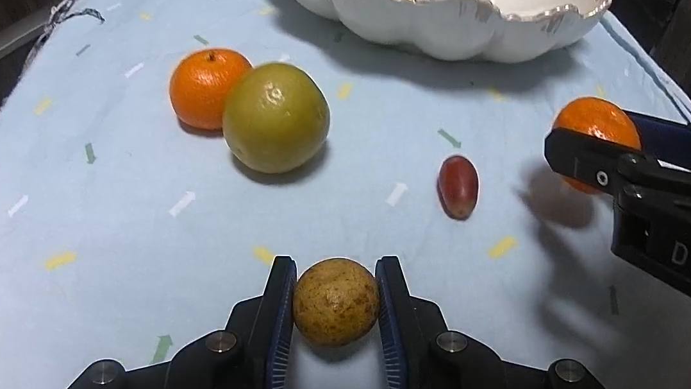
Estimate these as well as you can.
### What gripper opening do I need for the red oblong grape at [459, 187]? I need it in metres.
0.02 m.

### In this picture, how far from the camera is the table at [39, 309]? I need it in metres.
0.13 m.

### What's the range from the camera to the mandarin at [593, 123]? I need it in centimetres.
14 cm.

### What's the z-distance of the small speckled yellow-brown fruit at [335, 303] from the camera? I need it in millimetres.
101 mm.

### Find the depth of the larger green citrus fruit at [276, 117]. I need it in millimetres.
156 mm.

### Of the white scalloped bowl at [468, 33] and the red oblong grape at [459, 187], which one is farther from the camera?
The white scalloped bowl.

